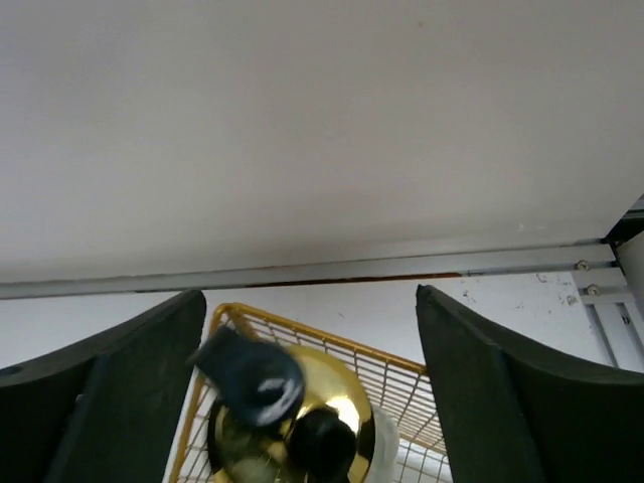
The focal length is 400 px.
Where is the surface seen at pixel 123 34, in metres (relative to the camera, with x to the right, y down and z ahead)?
(-0.121, -0.126, 0.236)

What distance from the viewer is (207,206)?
1.228 ft

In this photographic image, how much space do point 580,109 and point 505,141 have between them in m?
0.05

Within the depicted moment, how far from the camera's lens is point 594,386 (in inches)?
2.06

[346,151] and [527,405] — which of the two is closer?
[527,405]

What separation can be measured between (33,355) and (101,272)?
0.362 feet

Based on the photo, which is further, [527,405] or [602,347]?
[602,347]

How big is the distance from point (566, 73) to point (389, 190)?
0.15 m

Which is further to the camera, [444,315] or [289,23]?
[289,23]

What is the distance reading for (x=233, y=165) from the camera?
1.083 ft

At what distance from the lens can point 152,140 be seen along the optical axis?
30.7cm

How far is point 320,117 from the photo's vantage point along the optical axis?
0.29m

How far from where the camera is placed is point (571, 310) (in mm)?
399

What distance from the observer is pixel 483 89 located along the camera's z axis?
0.893 ft

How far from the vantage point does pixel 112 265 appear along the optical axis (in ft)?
1.51

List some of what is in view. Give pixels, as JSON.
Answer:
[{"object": "gold-capped bottle", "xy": [292, 423]}]

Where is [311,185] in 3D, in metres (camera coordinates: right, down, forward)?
(-0.011, -0.052, 0.351)

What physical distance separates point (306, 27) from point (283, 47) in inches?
0.75
